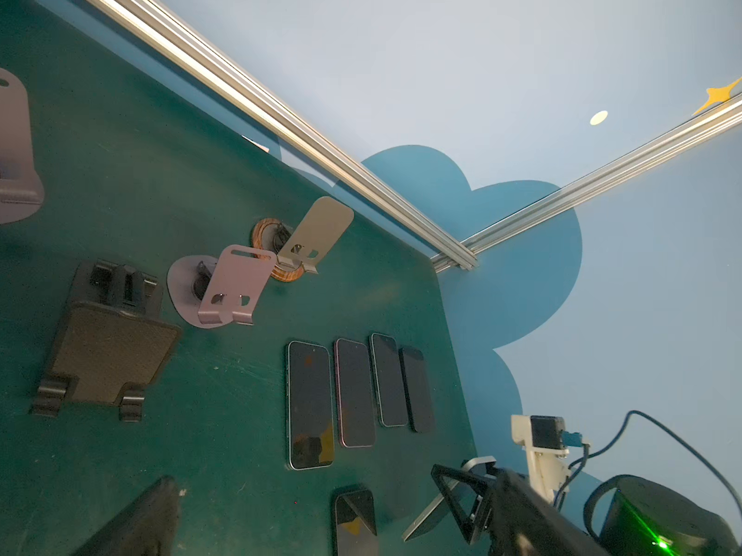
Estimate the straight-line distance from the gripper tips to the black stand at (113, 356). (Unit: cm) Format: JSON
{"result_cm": 19.8}

